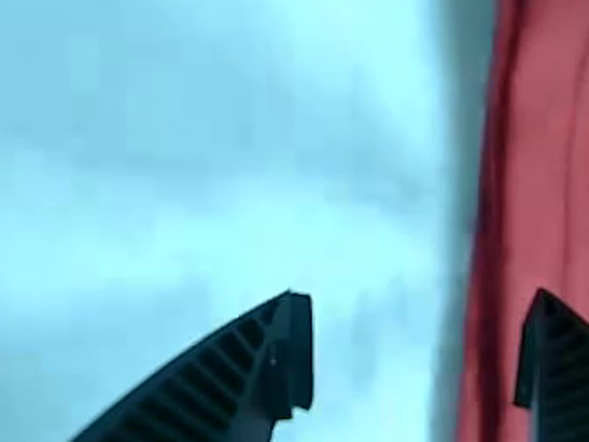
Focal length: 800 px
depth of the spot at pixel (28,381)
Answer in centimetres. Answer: Roughly 15.5 centimetres from the viewpoint.
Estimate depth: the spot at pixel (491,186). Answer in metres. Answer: The spot at pixel (491,186) sits about 0.132 metres away.
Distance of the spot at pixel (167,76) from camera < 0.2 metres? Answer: yes
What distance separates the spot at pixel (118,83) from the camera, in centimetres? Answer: I'd say 12.8 centimetres.
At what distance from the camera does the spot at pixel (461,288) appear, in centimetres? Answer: The spot at pixel (461,288) sits about 14.4 centimetres away.
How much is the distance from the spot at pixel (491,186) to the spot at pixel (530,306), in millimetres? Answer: It comes to 21 millimetres.
